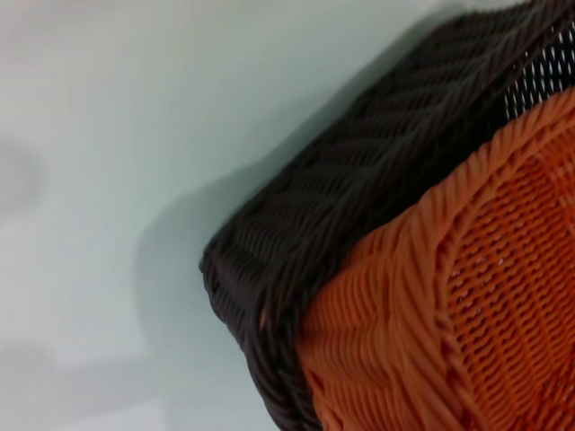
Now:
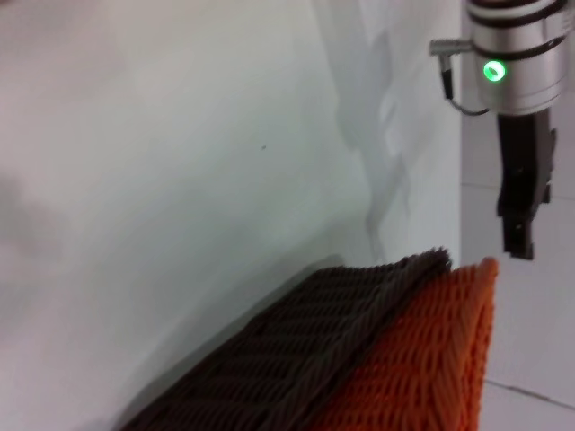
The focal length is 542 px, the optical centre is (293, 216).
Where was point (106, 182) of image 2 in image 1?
out of view
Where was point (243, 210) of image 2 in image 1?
out of view
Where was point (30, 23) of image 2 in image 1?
out of view
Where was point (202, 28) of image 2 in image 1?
out of view
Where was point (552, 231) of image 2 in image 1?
out of view
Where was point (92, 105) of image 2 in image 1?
out of view
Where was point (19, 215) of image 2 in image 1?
out of view
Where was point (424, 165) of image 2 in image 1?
out of view
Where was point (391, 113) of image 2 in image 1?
out of view
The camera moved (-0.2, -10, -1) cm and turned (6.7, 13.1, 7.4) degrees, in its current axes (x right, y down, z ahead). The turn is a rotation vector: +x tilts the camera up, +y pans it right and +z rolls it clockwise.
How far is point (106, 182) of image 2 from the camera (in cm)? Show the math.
Match in image 1: out of view, so can't triangulate
Depth ≈ 24.3 cm
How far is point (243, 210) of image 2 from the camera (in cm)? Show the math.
Match in image 1: out of view, so can't triangulate
Depth ≈ 33.3 cm
